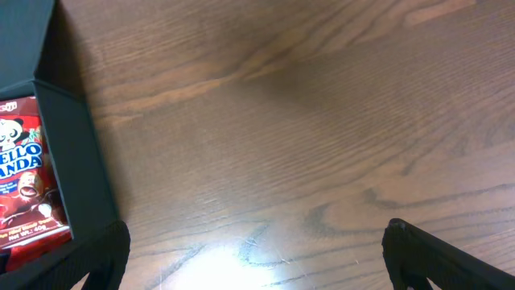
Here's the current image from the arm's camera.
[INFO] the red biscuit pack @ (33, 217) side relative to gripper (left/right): left
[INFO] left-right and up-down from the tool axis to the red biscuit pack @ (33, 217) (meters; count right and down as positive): -0.209, 0.093
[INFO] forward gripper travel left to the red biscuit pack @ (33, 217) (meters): 0.118
